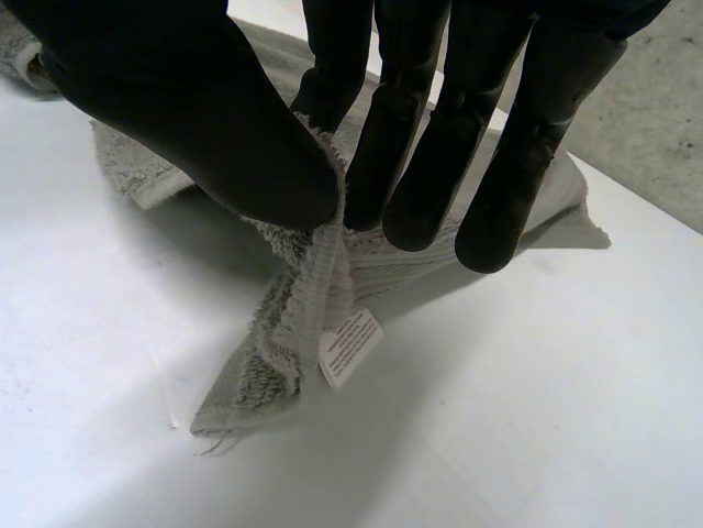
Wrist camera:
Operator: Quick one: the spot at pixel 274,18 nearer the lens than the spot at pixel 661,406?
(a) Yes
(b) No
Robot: (b) No
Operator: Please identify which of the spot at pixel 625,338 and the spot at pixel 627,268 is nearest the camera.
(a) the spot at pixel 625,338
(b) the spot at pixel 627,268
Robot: (a) the spot at pixel 625,338
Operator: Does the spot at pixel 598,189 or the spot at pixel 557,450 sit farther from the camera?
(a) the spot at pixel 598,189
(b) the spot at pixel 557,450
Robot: (a) the spot at pixel 598,189
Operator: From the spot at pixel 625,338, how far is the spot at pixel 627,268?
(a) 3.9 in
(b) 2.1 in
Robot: (a) 3.9 in
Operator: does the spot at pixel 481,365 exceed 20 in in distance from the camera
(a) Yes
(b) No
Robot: (b) No
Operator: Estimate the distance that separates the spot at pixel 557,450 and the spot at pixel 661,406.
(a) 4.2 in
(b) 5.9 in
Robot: (a) 4.2 in
